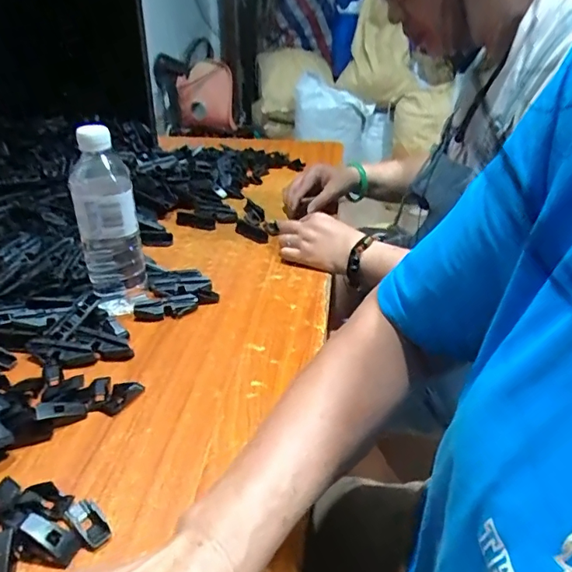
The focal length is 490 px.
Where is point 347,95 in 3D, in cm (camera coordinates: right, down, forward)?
(34.5, -108.0, 277.4)

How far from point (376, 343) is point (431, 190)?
0.48 metres

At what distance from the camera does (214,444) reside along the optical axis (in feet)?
1.37

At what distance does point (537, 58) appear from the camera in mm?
555

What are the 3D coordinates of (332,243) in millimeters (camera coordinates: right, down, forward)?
(64, -59, 680)

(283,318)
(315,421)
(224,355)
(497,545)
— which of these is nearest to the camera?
(497,545)

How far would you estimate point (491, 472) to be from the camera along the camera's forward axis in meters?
0.23

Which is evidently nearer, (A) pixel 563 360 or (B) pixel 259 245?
(A) pixel 563 360

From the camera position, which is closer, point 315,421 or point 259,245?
point 315,421

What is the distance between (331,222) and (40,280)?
15.41 inches

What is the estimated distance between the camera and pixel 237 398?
0.47 m

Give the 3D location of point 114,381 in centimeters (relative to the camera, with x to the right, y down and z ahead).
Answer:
(-16.8, 9.4, 48.1)

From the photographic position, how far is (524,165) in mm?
261

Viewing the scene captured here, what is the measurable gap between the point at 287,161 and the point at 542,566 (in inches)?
42.73

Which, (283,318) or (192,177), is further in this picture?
(192,177)

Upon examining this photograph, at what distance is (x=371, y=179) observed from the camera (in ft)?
3.16

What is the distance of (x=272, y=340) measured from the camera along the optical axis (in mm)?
552

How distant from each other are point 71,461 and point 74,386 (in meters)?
0.08

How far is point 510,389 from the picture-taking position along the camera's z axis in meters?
0.23

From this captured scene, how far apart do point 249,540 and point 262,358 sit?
0.27 m

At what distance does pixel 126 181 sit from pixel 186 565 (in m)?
0.43

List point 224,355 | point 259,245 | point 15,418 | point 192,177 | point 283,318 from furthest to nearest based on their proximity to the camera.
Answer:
point 192,177 → point 259,245 → point 283,318 → point 224,355 → point 15,418

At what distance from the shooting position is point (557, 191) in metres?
0.24
